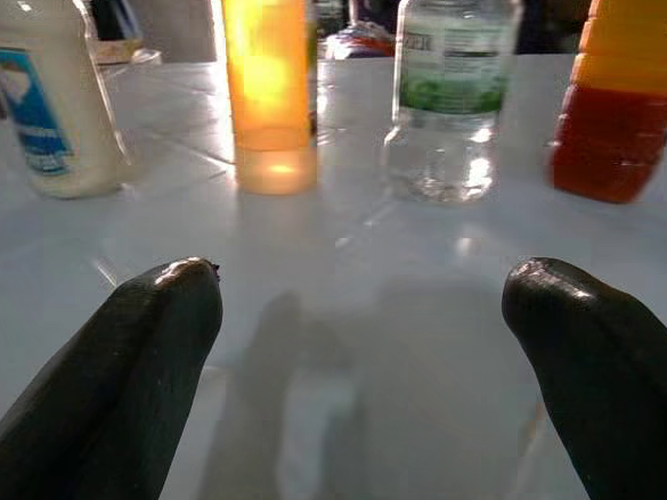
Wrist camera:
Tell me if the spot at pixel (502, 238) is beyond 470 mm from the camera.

Nope

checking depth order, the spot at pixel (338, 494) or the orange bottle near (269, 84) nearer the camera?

The spot at pixel (338, 494)

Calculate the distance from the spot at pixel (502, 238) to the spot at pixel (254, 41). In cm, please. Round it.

Roughly 16 cm

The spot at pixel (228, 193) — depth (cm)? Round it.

Roughly 28 cm

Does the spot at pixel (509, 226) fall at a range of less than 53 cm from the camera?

Yep

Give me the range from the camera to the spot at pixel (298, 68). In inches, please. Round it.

Roughly 10 in

